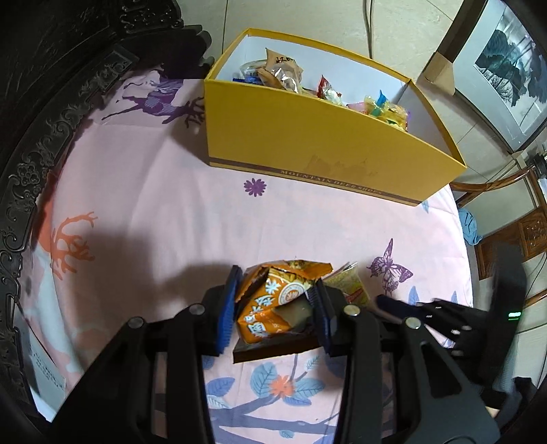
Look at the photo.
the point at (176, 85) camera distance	312 mm
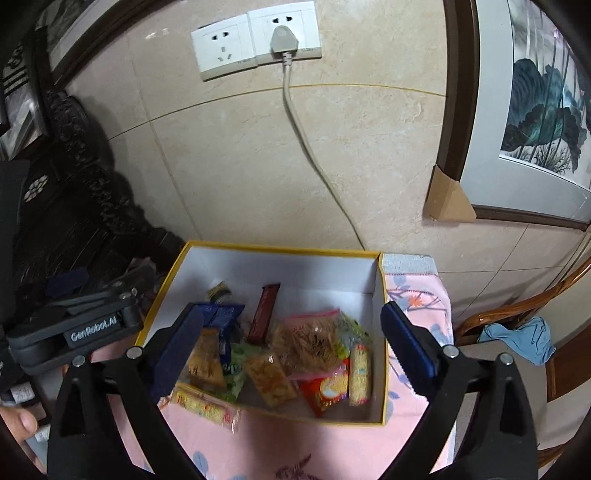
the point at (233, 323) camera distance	326 mm
